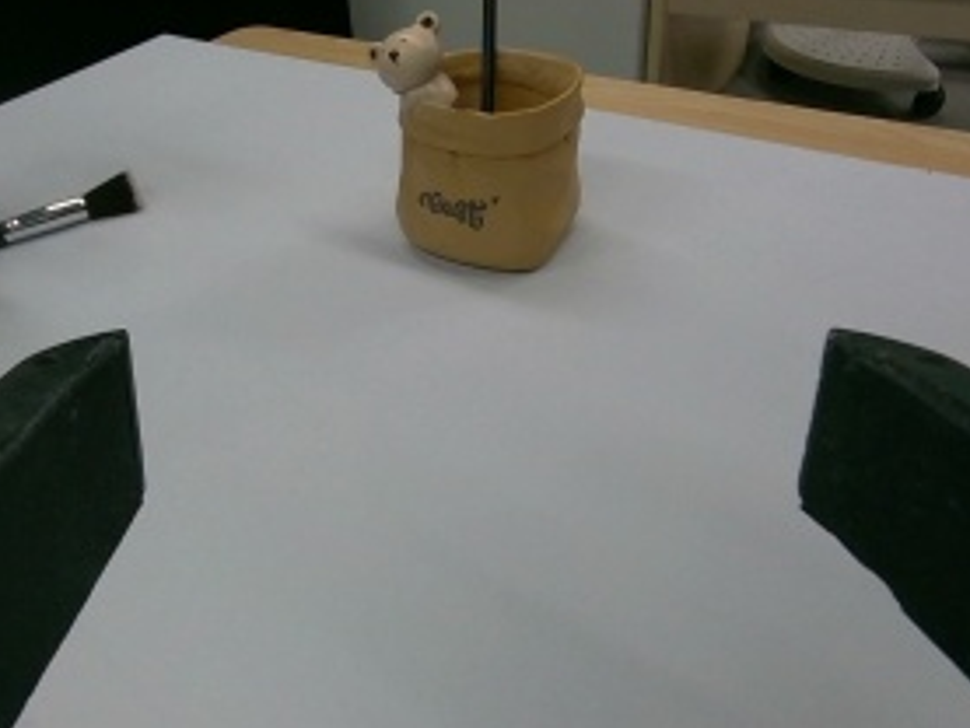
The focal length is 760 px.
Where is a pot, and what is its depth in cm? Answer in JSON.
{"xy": [492, 159], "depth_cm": 30.6}
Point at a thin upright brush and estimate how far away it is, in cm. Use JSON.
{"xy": [492, 8], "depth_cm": 34.5}
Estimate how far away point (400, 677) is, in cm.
20.3
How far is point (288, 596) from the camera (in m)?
0.226
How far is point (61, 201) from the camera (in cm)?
42.6
